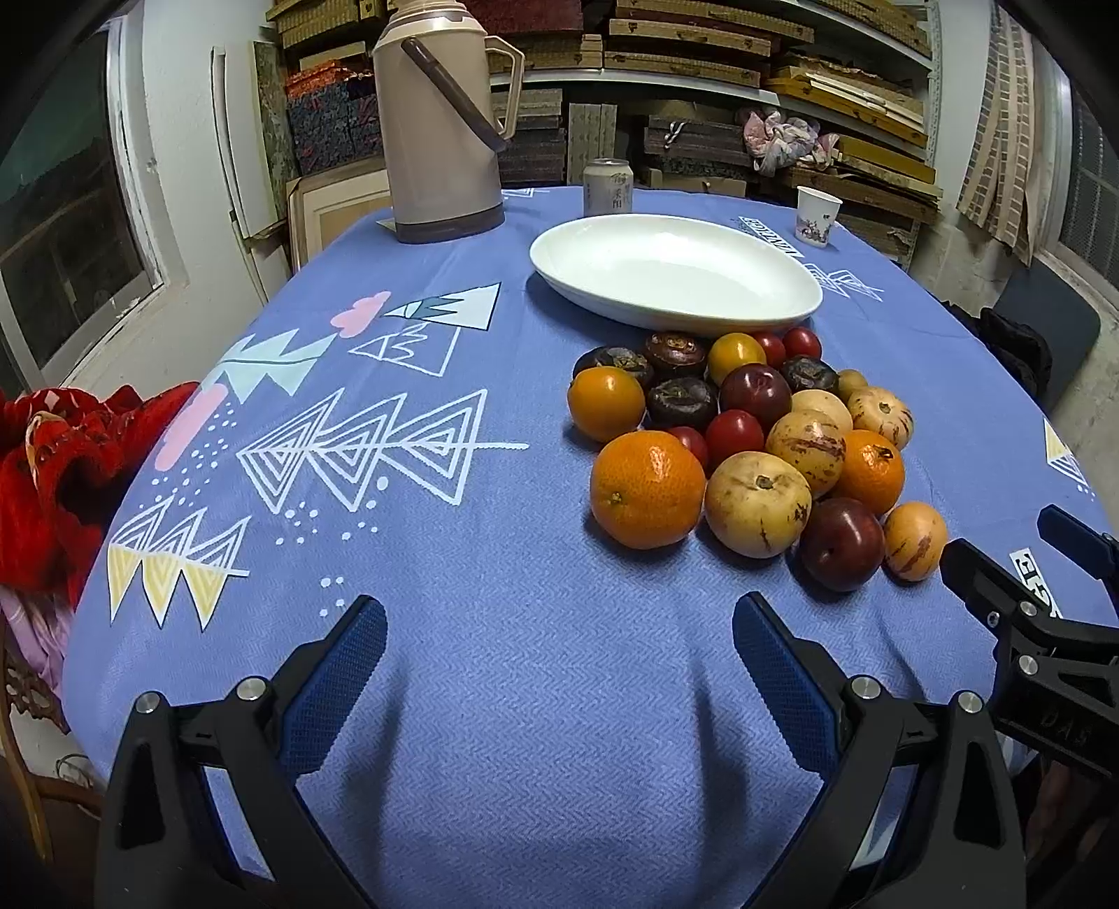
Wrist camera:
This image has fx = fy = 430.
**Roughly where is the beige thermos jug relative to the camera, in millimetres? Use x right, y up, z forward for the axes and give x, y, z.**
[-145, 414, 377]

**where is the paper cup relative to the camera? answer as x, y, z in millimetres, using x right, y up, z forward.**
[372, 386, 453]

